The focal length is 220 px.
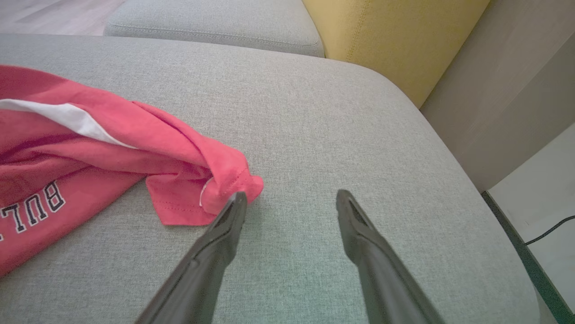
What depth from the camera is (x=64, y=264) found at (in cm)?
13.9

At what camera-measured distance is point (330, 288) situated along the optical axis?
0.161 metres

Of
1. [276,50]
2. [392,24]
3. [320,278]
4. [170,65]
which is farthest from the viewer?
[276,50]

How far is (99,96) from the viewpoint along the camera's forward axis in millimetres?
163

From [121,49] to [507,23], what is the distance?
0.732m

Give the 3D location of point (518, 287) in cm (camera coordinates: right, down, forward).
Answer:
(21.4, 10.0, 19.3)

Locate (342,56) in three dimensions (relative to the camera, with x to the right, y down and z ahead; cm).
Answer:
(13.9, -31.8, 56.2)

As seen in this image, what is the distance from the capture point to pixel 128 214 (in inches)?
6.43

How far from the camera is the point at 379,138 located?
275 mm

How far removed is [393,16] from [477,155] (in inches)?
16.67

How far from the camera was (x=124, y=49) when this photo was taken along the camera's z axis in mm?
299

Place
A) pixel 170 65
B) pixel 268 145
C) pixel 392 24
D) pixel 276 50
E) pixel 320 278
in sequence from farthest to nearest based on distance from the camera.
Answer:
1. pixel 276 50
2. pixel 392 24
3. pixel 170 65
4. pixel 268 145
5. pixel 320 278

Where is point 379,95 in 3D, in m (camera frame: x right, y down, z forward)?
(0.150, -0.138, 0.358)

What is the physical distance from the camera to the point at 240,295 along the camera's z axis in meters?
0.148

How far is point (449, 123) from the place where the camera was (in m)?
0.595

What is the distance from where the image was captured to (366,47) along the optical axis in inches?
20.53

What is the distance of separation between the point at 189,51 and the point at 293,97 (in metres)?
0.181

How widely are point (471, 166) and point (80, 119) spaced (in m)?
0.822

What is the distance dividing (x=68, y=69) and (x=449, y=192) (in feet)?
1.514

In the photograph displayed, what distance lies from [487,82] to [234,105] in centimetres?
59.2

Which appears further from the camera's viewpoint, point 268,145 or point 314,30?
point 314,30

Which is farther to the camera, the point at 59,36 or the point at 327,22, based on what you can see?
the point at 327,22

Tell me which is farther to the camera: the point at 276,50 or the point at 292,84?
the point at 276,50
